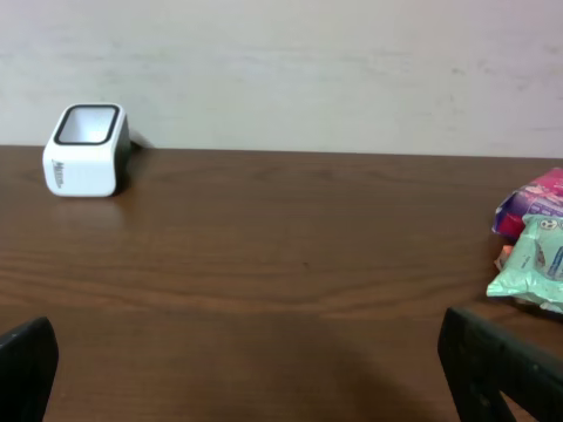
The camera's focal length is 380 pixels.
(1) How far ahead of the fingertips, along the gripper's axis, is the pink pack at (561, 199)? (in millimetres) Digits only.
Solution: 287
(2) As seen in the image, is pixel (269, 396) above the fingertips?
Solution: no
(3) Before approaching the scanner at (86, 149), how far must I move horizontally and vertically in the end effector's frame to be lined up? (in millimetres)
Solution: 190 left and 54 down
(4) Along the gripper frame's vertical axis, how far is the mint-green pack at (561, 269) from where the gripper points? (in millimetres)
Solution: 99 down
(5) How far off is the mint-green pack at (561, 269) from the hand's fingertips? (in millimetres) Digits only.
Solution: 334
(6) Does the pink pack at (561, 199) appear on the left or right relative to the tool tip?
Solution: right
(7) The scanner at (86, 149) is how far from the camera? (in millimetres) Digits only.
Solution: 462
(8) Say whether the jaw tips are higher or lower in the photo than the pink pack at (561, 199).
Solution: lower
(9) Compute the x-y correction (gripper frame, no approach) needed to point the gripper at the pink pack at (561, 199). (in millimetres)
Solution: 328 right and 81 down
